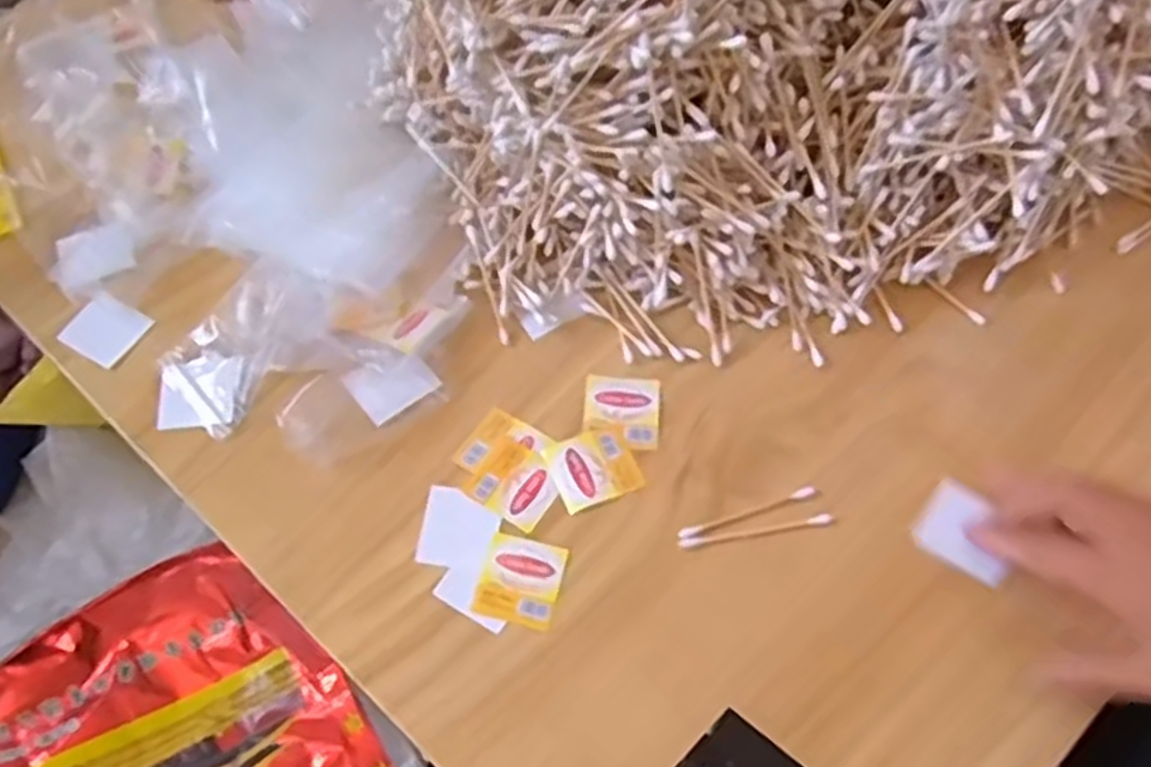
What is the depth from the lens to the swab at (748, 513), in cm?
45.3
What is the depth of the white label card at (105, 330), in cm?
52.7
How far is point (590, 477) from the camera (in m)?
0.473
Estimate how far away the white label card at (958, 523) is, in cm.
45.2
